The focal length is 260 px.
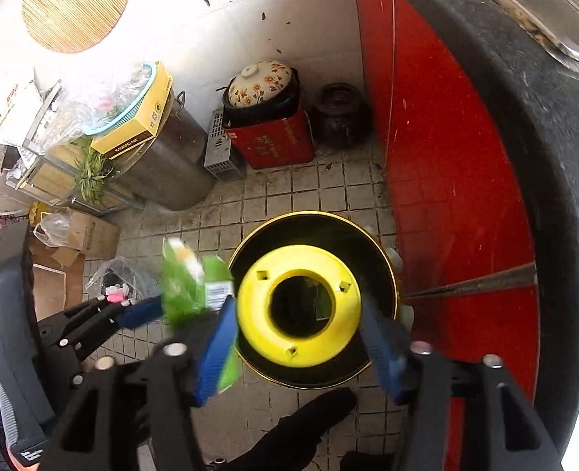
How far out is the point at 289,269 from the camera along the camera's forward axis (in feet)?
0.405

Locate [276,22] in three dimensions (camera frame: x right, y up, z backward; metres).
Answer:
(-0.053, 0.692, -0.615)

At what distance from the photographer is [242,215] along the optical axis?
1.052 meters

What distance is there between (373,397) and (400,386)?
0.869 metres

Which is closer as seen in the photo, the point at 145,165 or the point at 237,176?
the point at 145,165

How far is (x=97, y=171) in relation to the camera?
734mm

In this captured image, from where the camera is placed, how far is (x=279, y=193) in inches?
40.55

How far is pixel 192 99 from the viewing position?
925 millimetres

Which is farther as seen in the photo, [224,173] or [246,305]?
[224,173]

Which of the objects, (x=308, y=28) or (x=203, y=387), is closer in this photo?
(x=203, y=387)

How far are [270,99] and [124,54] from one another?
58.1 cm

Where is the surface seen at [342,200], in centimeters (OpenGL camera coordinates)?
(19.8, 13.0, -93.3)

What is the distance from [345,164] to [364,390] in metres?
0.847

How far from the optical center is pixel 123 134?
657 mm

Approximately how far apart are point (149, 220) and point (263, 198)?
2.121 feet

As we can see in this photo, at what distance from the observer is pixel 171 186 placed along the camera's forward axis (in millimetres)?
945

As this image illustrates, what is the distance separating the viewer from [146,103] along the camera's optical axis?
0.653 metres

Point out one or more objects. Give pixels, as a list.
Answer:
- yellow spool (298, 304)
